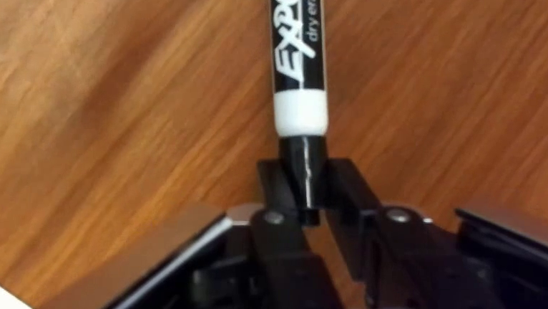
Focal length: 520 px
The spot at (528, 107) appears at a camera distance of 0.208 meters.
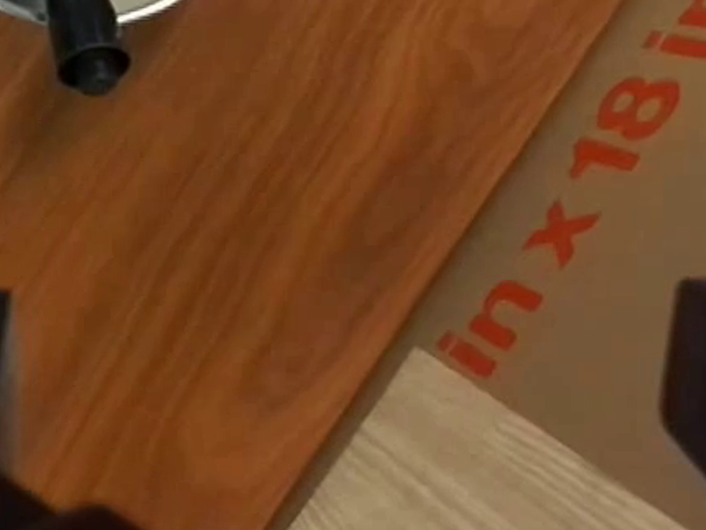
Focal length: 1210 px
The spot at (255, 119) appears at a camera distance of 0.388 meters.
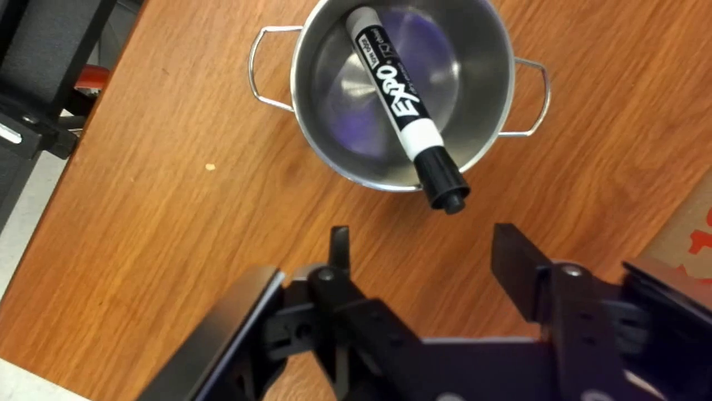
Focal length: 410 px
The spot at (606, 145) appears at a camera distance of 0.249 meters.
